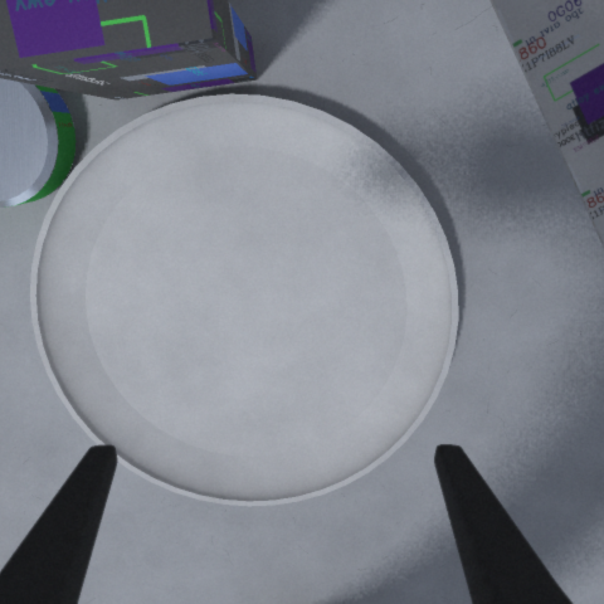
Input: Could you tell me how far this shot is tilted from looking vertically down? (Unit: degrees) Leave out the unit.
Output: 16
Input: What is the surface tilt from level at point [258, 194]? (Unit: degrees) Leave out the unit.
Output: 0
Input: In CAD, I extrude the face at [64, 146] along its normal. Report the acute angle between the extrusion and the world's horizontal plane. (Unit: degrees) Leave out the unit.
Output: 0
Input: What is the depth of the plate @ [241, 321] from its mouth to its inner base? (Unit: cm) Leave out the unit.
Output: 1.7
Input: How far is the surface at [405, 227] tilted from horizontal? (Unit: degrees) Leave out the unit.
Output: 23
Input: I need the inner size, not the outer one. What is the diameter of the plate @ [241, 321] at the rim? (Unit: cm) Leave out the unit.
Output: 26.9
